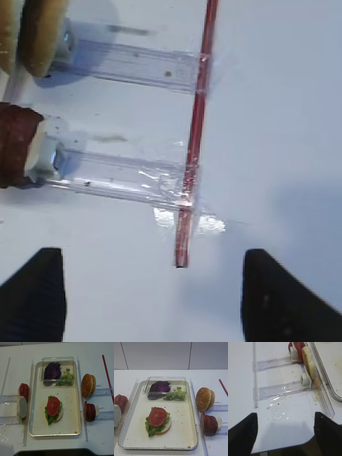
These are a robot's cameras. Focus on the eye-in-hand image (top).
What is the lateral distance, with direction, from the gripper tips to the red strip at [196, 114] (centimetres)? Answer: 4.0 cm right
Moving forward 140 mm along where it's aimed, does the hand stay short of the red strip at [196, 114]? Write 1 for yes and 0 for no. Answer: 1
